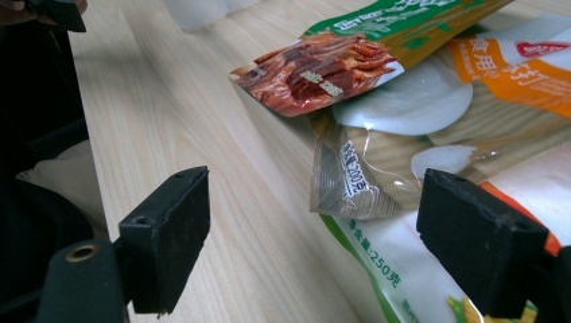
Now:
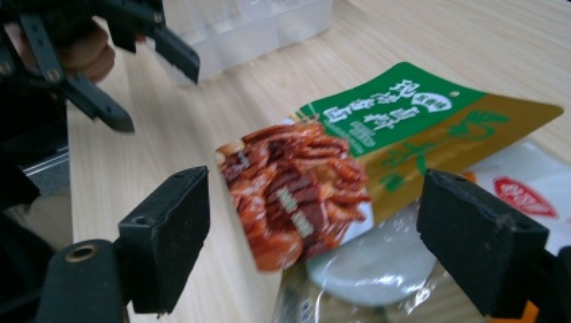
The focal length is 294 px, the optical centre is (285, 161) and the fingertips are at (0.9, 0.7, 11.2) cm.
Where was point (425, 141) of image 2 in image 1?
[443, 17]
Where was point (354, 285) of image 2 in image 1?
[395, 121]
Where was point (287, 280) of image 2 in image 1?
[322, 141]
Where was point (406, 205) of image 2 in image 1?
[433, 51]
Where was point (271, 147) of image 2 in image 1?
[286, 55]
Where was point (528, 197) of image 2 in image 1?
[553, 48]
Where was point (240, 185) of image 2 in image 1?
[259, 86]
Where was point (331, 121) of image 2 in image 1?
[343, 29]
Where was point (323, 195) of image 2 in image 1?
[348, 66]
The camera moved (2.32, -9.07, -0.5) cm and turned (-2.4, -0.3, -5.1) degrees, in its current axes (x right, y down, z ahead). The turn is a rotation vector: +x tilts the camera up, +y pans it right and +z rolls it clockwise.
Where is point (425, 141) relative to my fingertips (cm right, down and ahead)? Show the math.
In image 1: (443, 17)
Lens distortion: small
Corrected for the turn = (443, 17) rotated by (2.4, 0.3, 5.1) degrees = (461, 16)
Parallax in y = 16 - 141 = -125 px
Pixels from centre = 16 - 161 = -145 px
Depth = (focal length * move down - pixels from centre * move ahead) / parallax = (294 * (-9.07) - (-145) * (-0.5)) / (-125) = (-2666.58 - 72.5) / (-125) = -2739.08 / (-125) = 21.9 cm
Right of the camera = (x - centre x) * depth / focal length = (425 - 285) * 21.9 / 294 = 10.4 cm
Down from the camera = (y - centre y) * depth / focal length = (141 - 161) * 21.9 / 294 = -1.5 cm
Offset = (right, down, depth) - fingertips = (10.4, -1.5, 21.9) - (0.9, 0.7, 11.2) = (9.5, -2.2, 10.7) cm
Would closing now pinch that exact spot? no
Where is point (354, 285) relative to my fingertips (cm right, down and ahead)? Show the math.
In image 1: (395, 121)
Lens distortion: small
Corrected for the turn = (395, 121) rotated by (2.4, 0.3, 5.1) degrees = (401, 118)
Parallax in y = 118 - 285 = -167 px
Pixels from centre = 118 - 161 = -43 px
Depth = (focal length * move down - pixels from centre * move ahead) / parallax = (294 * (-9.07) - (-43) * (-0.5)) / (-167) = (-2666.58 - 21.5) / (-167) = -2688.08 / (-167) = 16.1 cm
Right of the camera = (x - centre x) * depth / focal length = (354 - 285) * 16.1 / 294 = 3.8 cm
Down from the camera = (y - centre y) * depth / focal length = (285 - 161) * 16.1 / 294 = 6.8 cm
Offset = (right, down, depth) - fingertips = (3.8, 6.8, 16.1) - (0.9, 0.7, 11.2) = (2.9, 6.1, 4.9) cm
Would closing now pinch that exact spot? no
